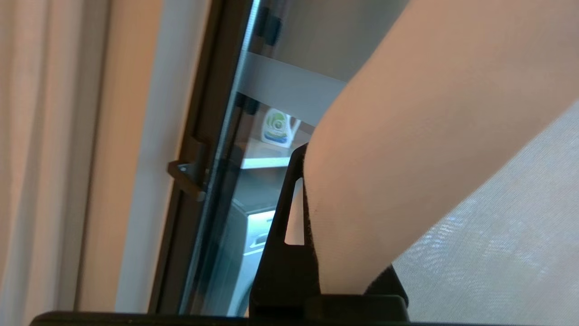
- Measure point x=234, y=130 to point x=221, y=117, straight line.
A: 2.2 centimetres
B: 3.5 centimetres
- B
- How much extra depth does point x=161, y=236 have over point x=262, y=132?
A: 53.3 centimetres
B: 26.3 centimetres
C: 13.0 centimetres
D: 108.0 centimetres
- C
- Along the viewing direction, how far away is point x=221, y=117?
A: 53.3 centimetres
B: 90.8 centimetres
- A
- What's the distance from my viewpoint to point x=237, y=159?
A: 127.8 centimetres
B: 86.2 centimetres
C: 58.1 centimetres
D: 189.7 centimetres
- C
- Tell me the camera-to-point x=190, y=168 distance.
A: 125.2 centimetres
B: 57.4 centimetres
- B
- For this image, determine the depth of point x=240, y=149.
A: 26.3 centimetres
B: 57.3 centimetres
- B
